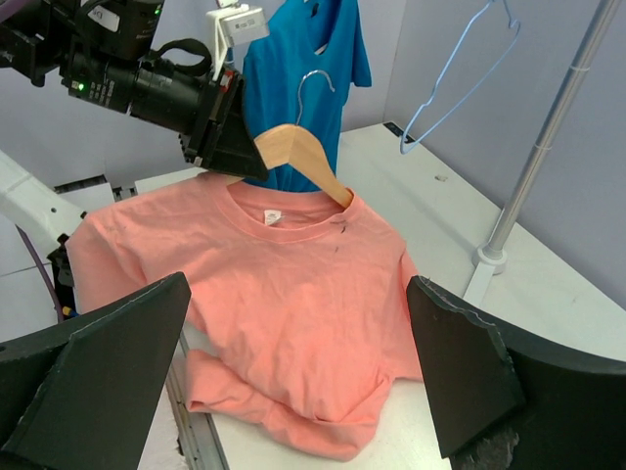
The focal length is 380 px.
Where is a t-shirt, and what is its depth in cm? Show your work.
Pixel: (298, 278)
Edge pixels: (228, 414), (261, 188)
Size in the image = sqrt((261 - 228)**2 + (414 - 188)**2) = 228 px
Real size ~ 29.2 cm
Distance = focal length * real size / size in the image = 380 * 29.2 / 228 = 48.7 cm
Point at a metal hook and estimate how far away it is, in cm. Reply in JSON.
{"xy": [314, 72], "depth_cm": 61.2}
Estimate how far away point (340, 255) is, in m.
0.545
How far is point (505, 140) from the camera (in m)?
0.803
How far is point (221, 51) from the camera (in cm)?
33.1
